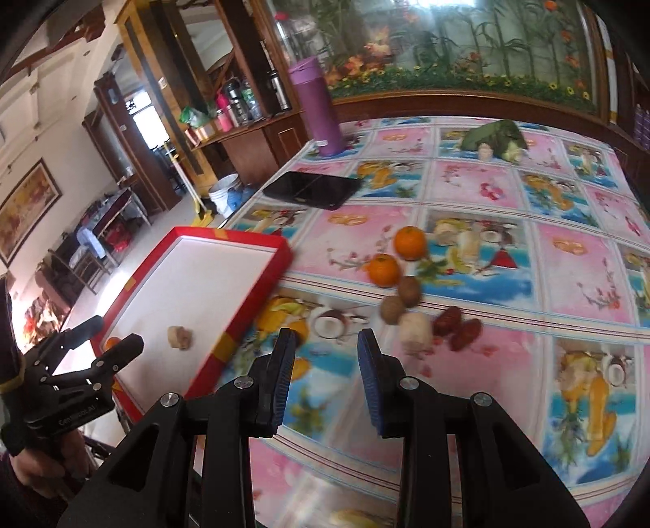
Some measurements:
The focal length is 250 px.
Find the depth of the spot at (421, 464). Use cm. 4.3 cm.
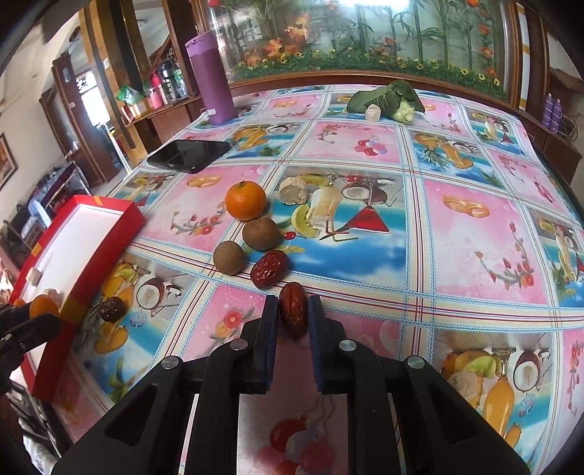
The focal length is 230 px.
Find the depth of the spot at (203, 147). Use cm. 30.9 cm.
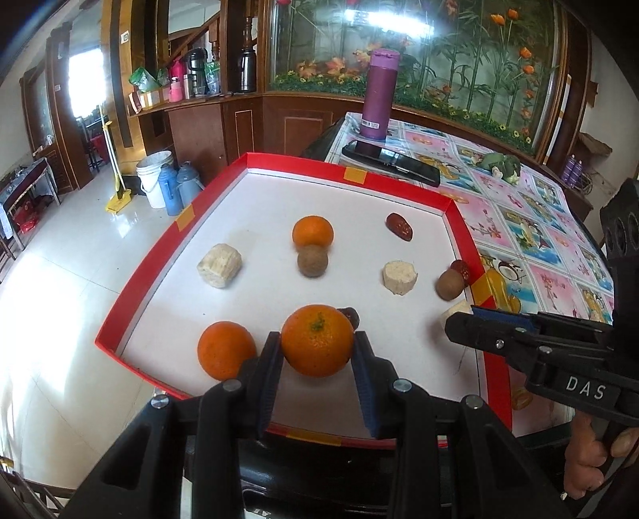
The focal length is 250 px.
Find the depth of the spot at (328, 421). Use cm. 12.0 cm.
